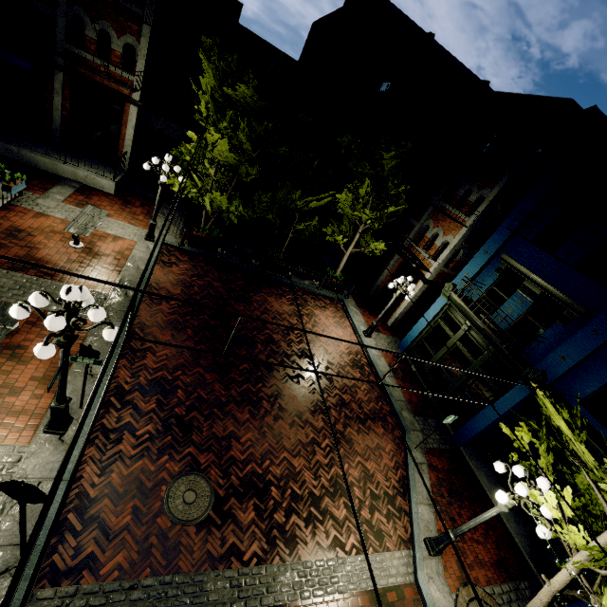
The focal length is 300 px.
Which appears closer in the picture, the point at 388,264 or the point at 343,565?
the point at 343,565

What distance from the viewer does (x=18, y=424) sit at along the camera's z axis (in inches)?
238

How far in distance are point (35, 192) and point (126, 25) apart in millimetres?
8181

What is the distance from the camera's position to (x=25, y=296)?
828 centimetres

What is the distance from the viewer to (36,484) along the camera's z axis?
5.46 metres

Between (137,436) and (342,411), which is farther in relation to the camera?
(342,411)

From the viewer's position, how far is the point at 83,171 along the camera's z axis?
14.1m

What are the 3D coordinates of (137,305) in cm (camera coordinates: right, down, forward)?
(-169, 2, 310)

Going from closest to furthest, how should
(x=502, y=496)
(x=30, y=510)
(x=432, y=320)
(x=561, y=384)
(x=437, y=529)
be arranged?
(x=30, y=510)
(x=502, y=496)
(x=437, y=529)
(x=561, y=384)
(x=432, y=320)

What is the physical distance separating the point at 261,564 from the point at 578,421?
7673 millimetres

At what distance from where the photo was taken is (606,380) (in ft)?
28.5

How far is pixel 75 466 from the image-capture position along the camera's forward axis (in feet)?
6.11

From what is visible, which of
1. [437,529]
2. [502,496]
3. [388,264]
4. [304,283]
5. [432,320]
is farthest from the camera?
[388,264]

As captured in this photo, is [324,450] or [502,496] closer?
[502,496]

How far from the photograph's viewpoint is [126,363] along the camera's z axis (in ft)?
27.1

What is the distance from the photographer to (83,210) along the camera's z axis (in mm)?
11625

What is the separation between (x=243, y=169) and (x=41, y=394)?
409 inches

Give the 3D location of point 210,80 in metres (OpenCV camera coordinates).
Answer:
(-3.35, -8.00, 10.87)

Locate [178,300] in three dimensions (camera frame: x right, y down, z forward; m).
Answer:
(-1.08, -0.03, 2.62)

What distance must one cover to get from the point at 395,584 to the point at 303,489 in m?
2.82

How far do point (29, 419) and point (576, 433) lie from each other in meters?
11.9

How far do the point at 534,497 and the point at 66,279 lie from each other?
43.9 ft

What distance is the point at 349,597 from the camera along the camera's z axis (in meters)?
6.40
